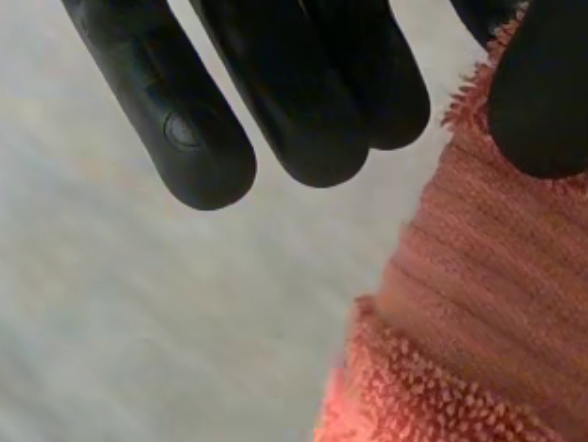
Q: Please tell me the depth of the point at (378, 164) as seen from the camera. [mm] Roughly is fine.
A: It's about 553 millimeters away.
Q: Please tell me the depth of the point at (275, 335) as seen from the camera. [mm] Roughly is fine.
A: It's about 558 millimeters away.
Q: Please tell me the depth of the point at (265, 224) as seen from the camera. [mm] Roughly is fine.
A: It's about 561 millimeters away.
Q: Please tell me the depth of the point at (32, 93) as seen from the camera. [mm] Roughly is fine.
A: It's about 585 millimeters away.
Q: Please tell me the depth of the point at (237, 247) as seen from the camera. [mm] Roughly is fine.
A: It's about 563 millimeters away.
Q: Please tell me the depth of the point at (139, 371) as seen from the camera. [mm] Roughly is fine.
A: It's about 570 millimeters away.
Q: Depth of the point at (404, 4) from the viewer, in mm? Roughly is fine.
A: Estimated at 555 millimeters.
